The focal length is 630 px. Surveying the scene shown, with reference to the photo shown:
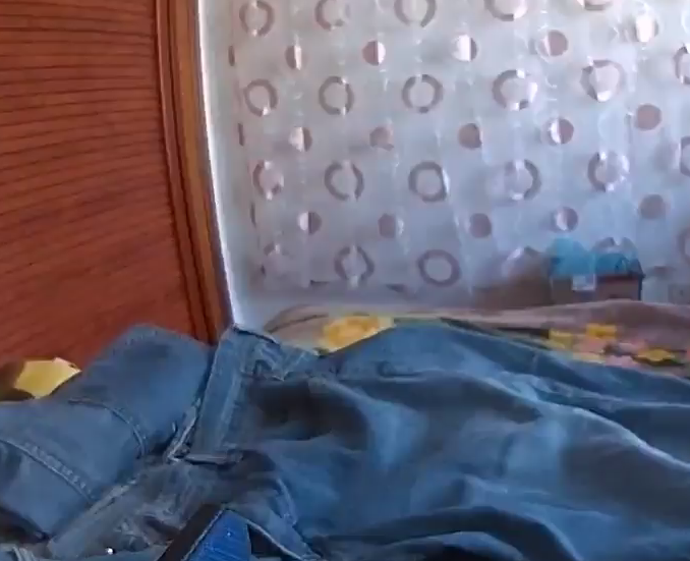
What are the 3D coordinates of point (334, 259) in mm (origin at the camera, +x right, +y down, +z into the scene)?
(-42, -81, 2407)

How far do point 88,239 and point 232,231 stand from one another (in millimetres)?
1346

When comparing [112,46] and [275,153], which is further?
[275,153]

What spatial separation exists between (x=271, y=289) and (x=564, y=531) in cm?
227.6

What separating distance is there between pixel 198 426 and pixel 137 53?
107.9cm

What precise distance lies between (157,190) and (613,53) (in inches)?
58.67

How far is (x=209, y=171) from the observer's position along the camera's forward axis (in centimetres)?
246.4

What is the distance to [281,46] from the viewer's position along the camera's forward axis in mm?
2268

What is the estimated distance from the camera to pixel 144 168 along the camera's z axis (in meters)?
1.37

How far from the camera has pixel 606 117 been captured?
1.93 m

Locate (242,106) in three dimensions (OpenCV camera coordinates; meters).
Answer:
(-0.422, -0.674, 2.383)

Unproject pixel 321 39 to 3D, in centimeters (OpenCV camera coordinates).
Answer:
(-12.3, -88.5, 220.9)

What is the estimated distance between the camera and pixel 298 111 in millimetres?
2309

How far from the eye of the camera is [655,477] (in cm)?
32.9

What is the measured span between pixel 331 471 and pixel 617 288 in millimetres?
1684

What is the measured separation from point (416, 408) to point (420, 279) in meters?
1.85

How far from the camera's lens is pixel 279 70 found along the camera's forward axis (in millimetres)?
2295

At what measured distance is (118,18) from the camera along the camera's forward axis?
1240 millimetres

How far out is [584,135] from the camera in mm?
1978

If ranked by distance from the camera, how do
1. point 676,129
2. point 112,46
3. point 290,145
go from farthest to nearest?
point 290,145 > point 676,129 > point 112,46

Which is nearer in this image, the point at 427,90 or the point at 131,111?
the point at 131,111

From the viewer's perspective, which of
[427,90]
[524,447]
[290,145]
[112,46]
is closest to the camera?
[524,447]

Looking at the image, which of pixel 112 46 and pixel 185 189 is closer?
pixel 112 46
